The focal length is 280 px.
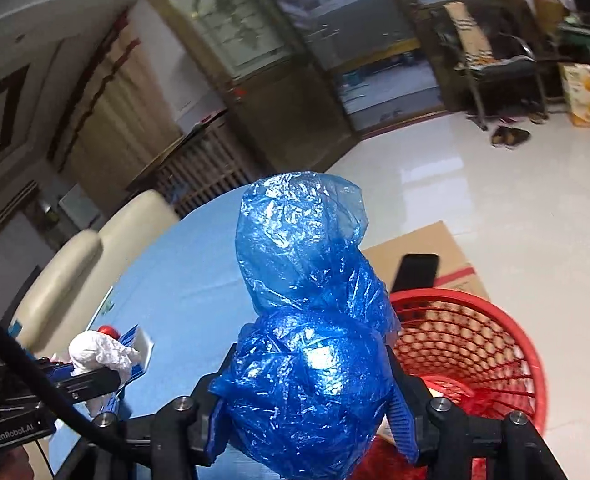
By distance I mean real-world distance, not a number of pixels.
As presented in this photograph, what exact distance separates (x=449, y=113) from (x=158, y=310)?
272.5 cm

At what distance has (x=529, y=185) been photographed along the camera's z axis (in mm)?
1001

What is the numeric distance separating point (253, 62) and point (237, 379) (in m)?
2.294

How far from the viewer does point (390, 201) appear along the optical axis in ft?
5.035

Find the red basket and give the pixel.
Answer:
(507, 341)

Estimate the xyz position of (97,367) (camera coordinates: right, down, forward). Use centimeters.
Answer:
(-12.6, 7.5, 13.0)

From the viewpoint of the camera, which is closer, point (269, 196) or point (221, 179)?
point (269, 196)

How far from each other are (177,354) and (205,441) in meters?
0.315

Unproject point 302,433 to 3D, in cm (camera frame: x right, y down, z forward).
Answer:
(0.2, 5.6, 6.7)

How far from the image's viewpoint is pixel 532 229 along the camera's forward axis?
836mm

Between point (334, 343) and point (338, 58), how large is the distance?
9.248ft

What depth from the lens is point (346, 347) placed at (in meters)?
0.074

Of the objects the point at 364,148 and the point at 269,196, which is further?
the point at 364,148

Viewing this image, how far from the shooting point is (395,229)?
1.324m

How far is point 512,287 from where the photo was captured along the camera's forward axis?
0.735m

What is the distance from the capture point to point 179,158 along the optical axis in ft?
7.673

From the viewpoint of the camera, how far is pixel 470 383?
0.237 metres

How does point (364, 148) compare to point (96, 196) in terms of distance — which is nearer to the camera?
point (364, 148)
